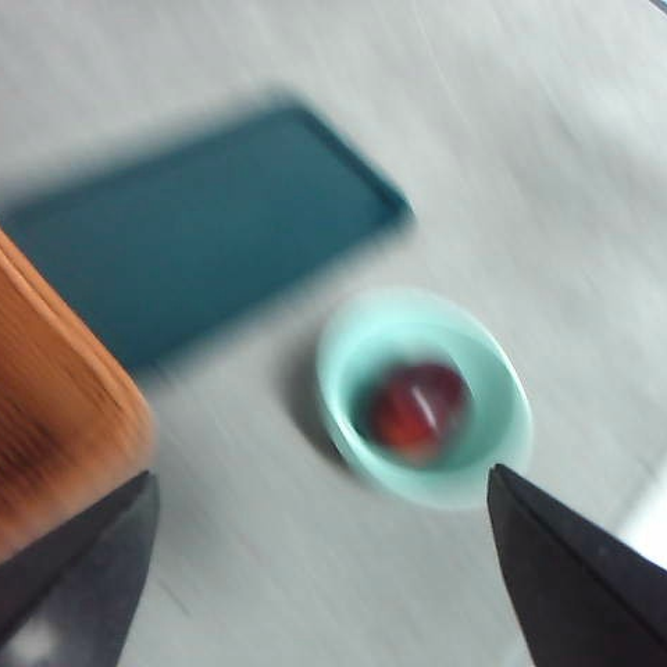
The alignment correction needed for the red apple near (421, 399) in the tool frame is 2.1 inches to the right and 3.4 inches down.
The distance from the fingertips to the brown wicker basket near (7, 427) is 10.3 inches.
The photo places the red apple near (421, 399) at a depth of 13.8 inches.
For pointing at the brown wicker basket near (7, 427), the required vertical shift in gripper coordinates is down.
